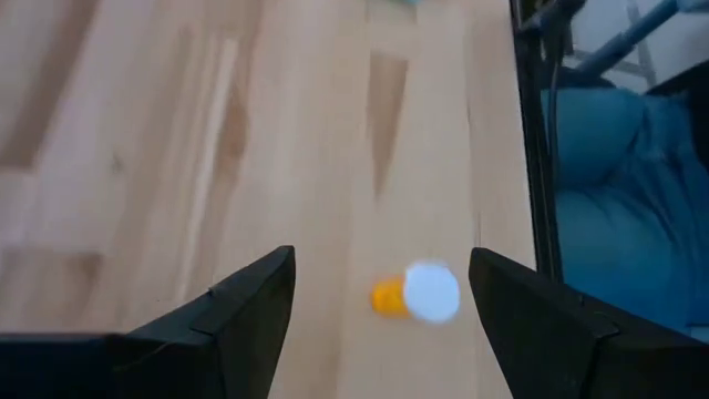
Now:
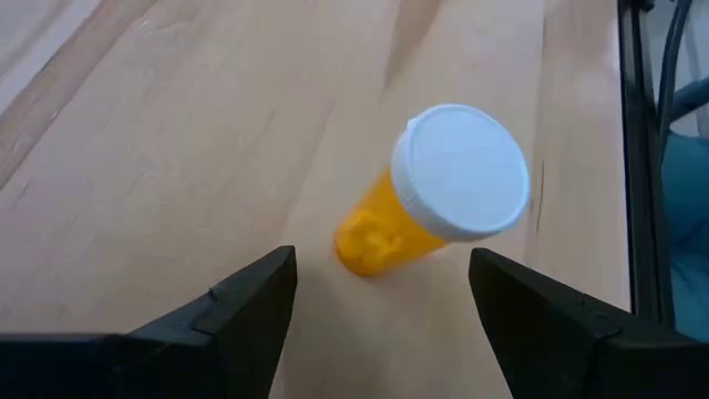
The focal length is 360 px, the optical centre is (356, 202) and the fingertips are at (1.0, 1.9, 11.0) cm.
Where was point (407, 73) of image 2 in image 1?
[389, 184]
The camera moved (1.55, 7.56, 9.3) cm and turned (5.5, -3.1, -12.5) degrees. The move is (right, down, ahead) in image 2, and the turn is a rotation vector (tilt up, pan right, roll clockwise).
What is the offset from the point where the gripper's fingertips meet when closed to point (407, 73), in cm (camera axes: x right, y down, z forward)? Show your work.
Match in image 1: (389, 184)
Lens distortion: small
Without the rotation = (389, 184) rotated by (-5.5, 3.1, 12.5) degrees = (408, 228)
Disparity in y = 228 − 73 = 155 px
Pixels from centre = 228 − 202 = 26 px
Depth = (focal length × move down − pixels from centre × move ahead) ÷ disparity = (360 × 7.56 − 26 × 9.3) ÷ 155 = (2721.6 − 241.8) ÷ 155 = 2479.8 ÷ 155 = 16.0 cm
Right of the camera = (x − centre x) × depth ÷ focal length = (407 − 356) × 16.0 ÷ 360 = 2.3 cm
Down from the camera = (y − centre y) × depth ÷ focal length = (73 − 202) × 16.0 ÷ 360 = -5.7 cm
From the fingertips = (right, down, depth) − fingertips = (2.3, -5.7, 16.0) − (1.0, 1.9, 11.0) = (1.3, -7.6, 5.0) cm
Would the fingertips close on that exact spot? no
